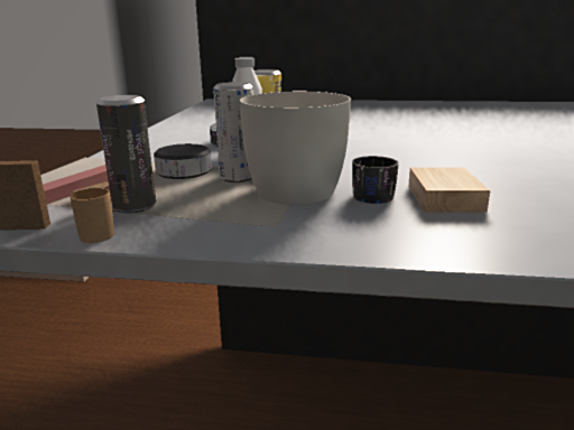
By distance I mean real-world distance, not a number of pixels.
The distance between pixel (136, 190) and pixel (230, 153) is 6.0 in.
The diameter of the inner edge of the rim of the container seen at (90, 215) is 1.4 in.
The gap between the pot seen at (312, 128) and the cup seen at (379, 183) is 0.4 in.
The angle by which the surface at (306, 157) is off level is 83°.
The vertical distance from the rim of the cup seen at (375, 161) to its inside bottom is 1.5 in.
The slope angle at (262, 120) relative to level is 89°.
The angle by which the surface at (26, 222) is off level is 90°.
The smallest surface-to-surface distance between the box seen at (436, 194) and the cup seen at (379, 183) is 1.0 in.
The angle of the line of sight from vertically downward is 68°.
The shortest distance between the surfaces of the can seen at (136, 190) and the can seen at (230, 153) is 4.4 in.
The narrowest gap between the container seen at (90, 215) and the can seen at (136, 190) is 1.8 in.
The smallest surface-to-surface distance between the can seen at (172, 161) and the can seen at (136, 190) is 3.4 in.
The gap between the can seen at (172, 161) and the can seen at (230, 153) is 0.9 in.
